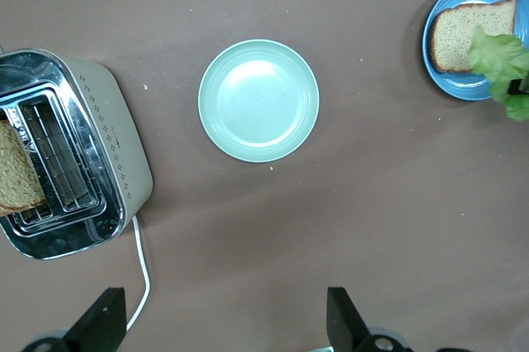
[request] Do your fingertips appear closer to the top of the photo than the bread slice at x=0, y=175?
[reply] no
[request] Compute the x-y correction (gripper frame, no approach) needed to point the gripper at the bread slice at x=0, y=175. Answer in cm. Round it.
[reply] left: 27, up: 3
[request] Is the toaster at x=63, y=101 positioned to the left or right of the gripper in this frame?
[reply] left
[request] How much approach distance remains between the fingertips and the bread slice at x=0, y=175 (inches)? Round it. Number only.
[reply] 9
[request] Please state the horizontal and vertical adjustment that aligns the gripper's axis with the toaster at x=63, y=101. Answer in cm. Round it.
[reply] left: 20, up: 11
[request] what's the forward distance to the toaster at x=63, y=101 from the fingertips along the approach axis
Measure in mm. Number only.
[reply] 238
